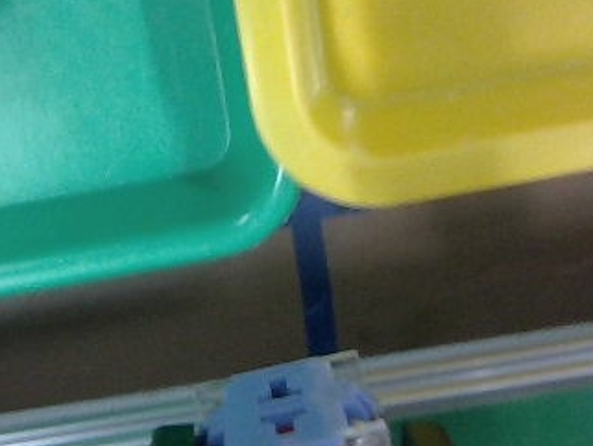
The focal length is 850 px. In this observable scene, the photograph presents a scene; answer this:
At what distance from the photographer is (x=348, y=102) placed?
256mm

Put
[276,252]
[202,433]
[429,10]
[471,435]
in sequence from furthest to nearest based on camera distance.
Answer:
1. [276,252]
2. [429,10]
3. [471,435]
4. [202,433]

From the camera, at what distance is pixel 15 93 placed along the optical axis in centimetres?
25.1

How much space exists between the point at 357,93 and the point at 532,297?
0.093 metres

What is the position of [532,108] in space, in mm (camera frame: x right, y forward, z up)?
(69, 252, 34)

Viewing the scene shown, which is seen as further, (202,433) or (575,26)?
(575,26)

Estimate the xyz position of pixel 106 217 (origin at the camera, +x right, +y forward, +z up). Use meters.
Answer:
(-0.057, 0.254, 0.002)

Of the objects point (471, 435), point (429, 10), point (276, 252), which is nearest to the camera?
point (471, 435)

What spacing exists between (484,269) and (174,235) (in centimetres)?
10.6

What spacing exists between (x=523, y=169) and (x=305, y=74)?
2.67 inches

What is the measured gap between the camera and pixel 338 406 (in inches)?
6.19

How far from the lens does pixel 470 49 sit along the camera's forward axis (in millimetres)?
261

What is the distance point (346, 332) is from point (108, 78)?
0.114 metres

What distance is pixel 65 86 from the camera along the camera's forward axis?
0.826 feet

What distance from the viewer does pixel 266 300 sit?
0.930 feet

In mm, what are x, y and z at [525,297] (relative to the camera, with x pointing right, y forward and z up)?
(76, 293, -24)

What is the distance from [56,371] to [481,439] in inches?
5.48

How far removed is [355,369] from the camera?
0.175 metres

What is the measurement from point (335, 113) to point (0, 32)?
0.101 meters

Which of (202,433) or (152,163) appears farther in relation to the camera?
(152,163)

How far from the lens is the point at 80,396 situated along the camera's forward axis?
288 mm

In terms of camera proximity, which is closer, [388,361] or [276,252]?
[388,361]

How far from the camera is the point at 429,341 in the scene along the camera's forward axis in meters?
0.294
